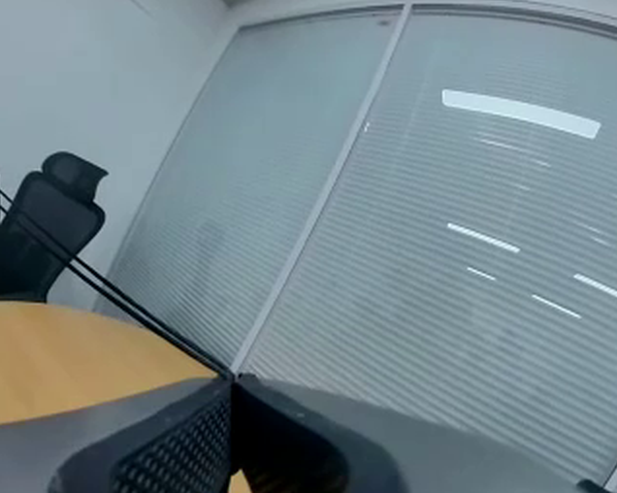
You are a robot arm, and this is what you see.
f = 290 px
Could you estimate how far the spot at (x=59, y=39) is from the camera (meters)? Answer: 0.909
Tell me how far into the scene the spot at (x=412, y=193) sits, measured from the camera. In meters, please. Answer: 0.860
hey which is further back, the spot at (x=332, y=14) or the spot at (x=14, y=278) Answer: spot at (x=332, y=14)
From this vantage point, how far off is the spot at (x=171, y=319) (meters)? Answer: 1.138
How far are the spot at (x=171, y=319) and the spot at (x=412, y=193) from each other (meters)? Answer: 1.038
distance the spot at (x=303, y=274) and the spot at (x=332, y=14)
In meters, please. Answer: 1.264
